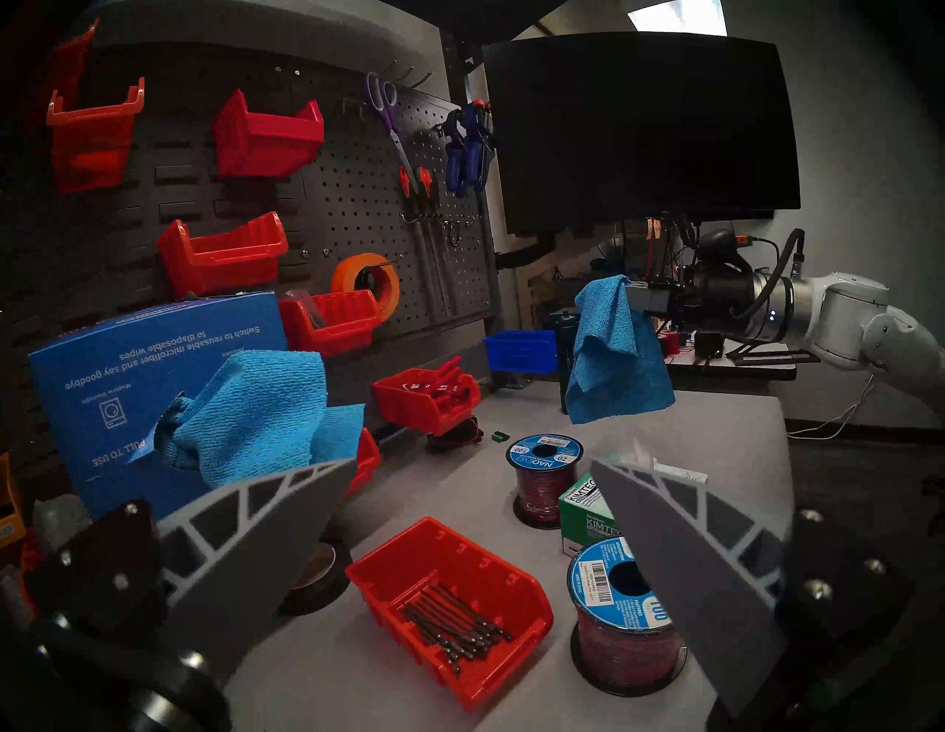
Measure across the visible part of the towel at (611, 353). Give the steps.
Real span ~ 17.0 cm
Edges: (598, 279), (622, 414)
Apparent span = sqrt((622 - 598)**2 + (414 - 279)**2) = 137 px
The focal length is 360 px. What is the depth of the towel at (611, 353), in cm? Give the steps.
Distance from the camera = focal length * real span / apparent span = 360 * 17.0 / 137 = 44.7 cm
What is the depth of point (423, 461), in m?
0.657
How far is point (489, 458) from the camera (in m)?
0.630
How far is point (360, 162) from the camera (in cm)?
60.9
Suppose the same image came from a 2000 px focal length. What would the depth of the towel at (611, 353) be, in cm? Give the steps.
Distance from the camera = focal length * real span / apparent span = 2000 * 17.0 / 137 = 248.2 cm
